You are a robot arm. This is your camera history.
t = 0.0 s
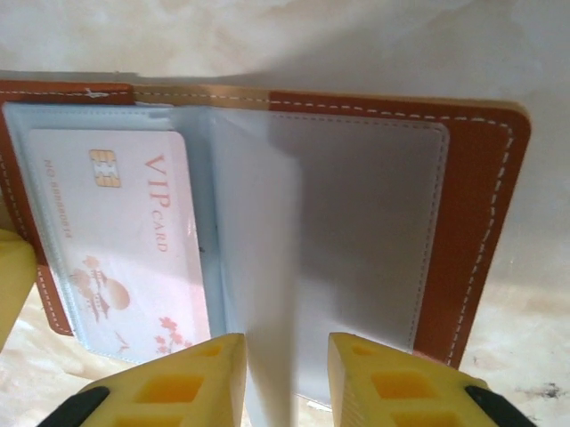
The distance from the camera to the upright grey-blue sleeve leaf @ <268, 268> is 4.5 in.
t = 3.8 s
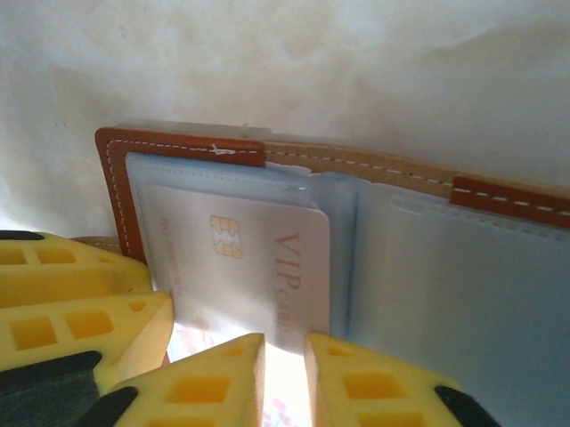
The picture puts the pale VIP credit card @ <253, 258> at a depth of 3.5 in.
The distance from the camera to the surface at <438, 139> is 2.8 in.
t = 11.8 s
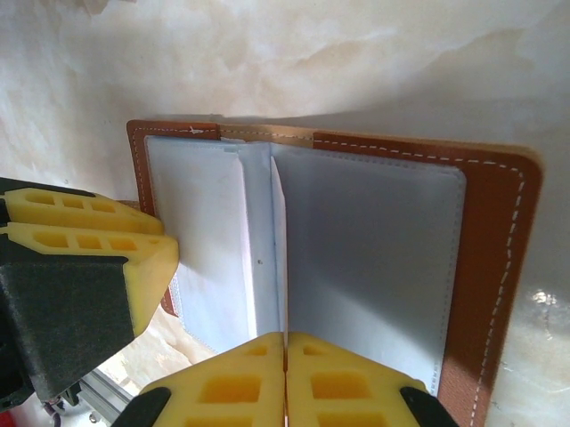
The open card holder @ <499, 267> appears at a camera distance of 3.5 in.
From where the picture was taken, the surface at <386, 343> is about 4.4 in away.
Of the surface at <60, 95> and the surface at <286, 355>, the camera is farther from the surface at <60, 95>.
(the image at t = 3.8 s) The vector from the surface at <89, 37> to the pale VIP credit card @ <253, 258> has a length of 3.1 in.
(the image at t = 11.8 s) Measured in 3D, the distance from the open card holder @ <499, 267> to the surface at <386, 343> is 1.7 in.
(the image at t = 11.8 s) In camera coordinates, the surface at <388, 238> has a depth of 4.0 in.
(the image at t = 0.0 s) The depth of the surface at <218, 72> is 3.8 in.
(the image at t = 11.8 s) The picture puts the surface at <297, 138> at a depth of 4.4 in.
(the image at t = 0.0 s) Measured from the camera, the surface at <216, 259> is 4.5 in away.
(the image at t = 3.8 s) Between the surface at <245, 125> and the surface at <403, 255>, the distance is 1.9 in.
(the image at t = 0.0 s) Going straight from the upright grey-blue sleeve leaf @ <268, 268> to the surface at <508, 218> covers 2.8 in.
